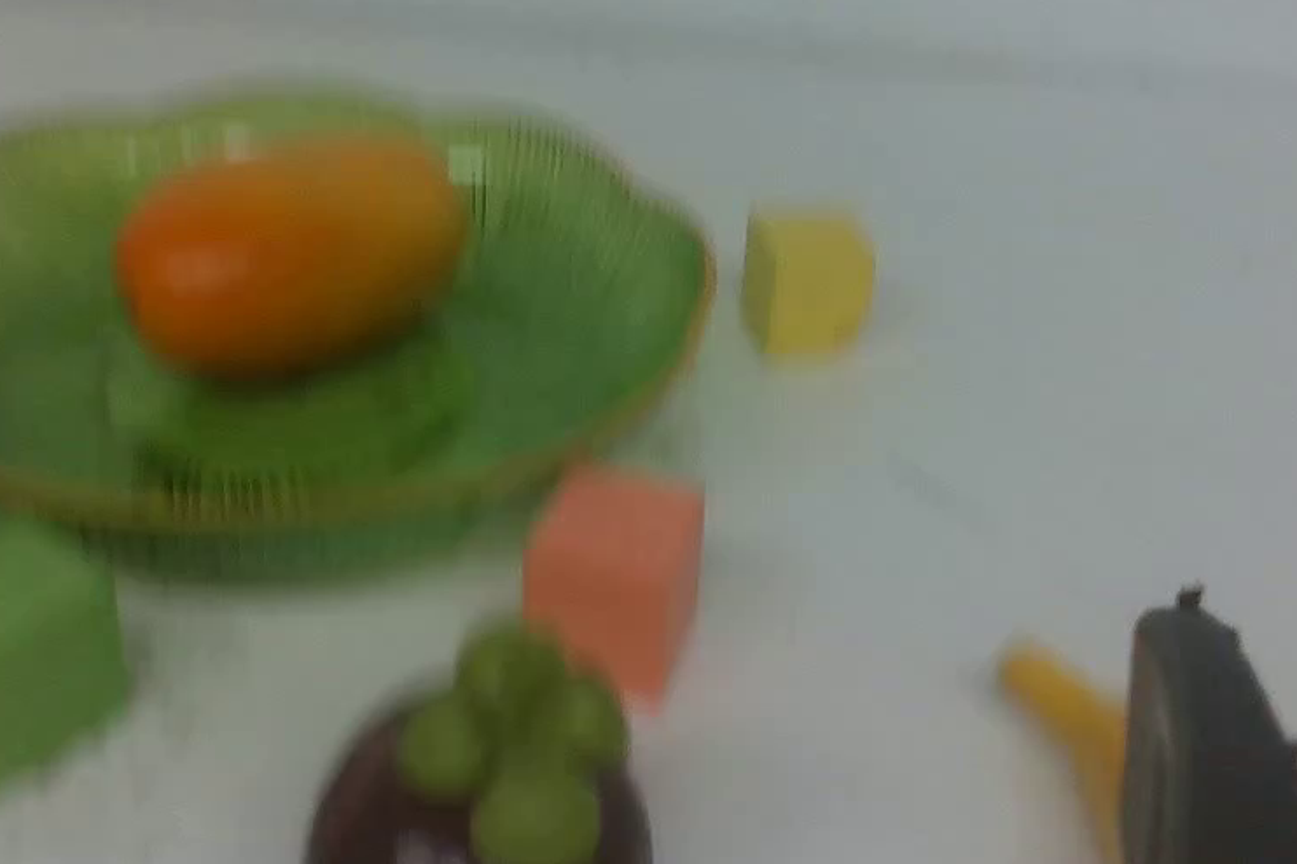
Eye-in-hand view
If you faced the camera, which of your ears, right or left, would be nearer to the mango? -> right
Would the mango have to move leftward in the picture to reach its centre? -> no
